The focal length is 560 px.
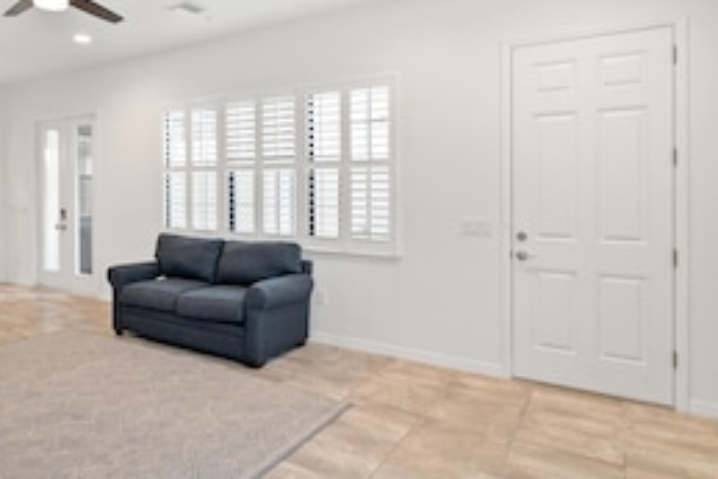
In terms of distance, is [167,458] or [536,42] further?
[536,42]

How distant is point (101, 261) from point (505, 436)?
4.64 m

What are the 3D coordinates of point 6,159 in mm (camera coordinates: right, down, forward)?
(-4861, -1102, 6657)

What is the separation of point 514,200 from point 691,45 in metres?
1.29

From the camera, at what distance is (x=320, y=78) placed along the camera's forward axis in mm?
4655

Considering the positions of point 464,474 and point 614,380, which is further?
point 614,380

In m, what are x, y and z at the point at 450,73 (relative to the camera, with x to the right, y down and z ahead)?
(0.56, -1.24, 4.23)

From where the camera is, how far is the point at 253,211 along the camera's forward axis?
504 centimetres

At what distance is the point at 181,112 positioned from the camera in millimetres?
5297

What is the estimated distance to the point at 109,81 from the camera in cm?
573

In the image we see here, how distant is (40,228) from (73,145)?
4.28 ft

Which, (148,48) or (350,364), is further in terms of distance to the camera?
(148,48)

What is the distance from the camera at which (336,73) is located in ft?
15.1

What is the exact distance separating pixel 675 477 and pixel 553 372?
3.69ft

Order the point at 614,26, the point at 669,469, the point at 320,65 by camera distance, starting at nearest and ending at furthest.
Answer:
1. the point at 669,469
2. the point at 614,26
3. the point at 320,65

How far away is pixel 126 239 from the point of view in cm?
582

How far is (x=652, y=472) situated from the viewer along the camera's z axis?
3.11m

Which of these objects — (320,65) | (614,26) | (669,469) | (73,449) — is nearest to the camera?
(73,449)

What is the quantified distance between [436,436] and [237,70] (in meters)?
3.49

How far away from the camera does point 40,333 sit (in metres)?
4.59

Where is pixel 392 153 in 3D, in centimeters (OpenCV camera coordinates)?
(15, -69, 444)

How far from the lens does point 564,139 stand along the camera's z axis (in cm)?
399

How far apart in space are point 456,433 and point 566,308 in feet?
4.20
